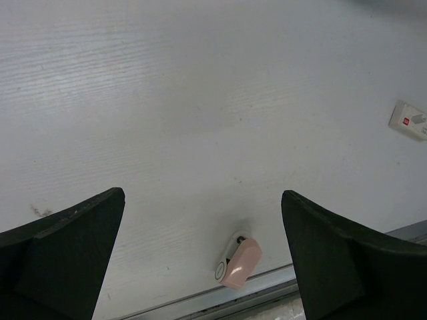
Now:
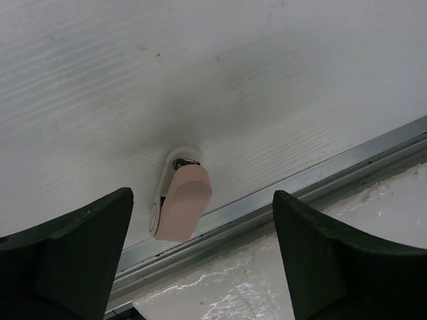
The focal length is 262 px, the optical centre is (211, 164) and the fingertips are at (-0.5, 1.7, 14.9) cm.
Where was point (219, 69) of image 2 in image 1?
[267, 192]
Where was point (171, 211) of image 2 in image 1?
[237, 263]
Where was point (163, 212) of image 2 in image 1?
[230, 266]
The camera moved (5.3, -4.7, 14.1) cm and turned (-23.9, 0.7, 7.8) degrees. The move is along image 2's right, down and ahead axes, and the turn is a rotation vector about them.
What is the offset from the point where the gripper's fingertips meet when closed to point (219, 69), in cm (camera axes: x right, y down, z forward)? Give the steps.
Match in image 1: (267, 192)
Lens distortion: small
Corrected for the turn = (267, 192) rotated by (23.9, -0.7, -7.8) degrees = (262, 72)
Shift in x = 262 - 219 = 43 px
Pixels from centre = 262 - 211 = 51 px
Depth = (focal length * move right - pixels from centre * move ahead) / shift = (262 * 5.3 - 51 * 14.1) / 43 = (1388.6 - 719.1) / 43 = 669.5 / 43 = 15.6 cm
Right of the camera = (x - centre x) * depth / focal length = (219 - 211) * 15.6 / 262 = 0.5 cm
Down from the camera = (y - centre y) * depth / focal length = (69 - 164) * 15.6 / 262 = -5.7 cm
From the fingertips = (right, down, depth) - fingertips = (0.5, -5.7, 15.6) - (-0.5, 1.7, 14.9) = (1.0, -7.4, 0.7) cm
Between the fingers? no
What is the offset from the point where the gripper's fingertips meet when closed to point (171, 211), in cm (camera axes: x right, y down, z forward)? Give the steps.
Match in image 1: (237, 263)
Lens distortion: small
Corrected for the turn = (237, 263) rotated by (23.9, -0.7, -7.8) degrees = (237, 146)
Shift in x = 237 - 171 = 66 px
Pixels from centre = 237 - 211 = 26 px
Depth = (focal length * move right - pixels from centre * move ahead) / shift = (262 * 5.3 - 26 * 14.1) / 66 = (1388.6 - 366.6) / 66 = 1022 / 66 = 15.5 cm
Right of the camera = (x - centre x) * depth / focal length = (171 - 211) * 15.5 / 262 = -2.4 cm
Down from the camera = (y - centre y) * depth / focal length = (211 - 164) * 15.5 / 262 = 2.8 cm
From the fingertips = (right, down, depth) - fingertips = (-2.4, 2.8, 15.5) - (-0.5, 1.7, 14.9) = (-1.9, 1.1, 0.6) cm
Between the fingers? maybe
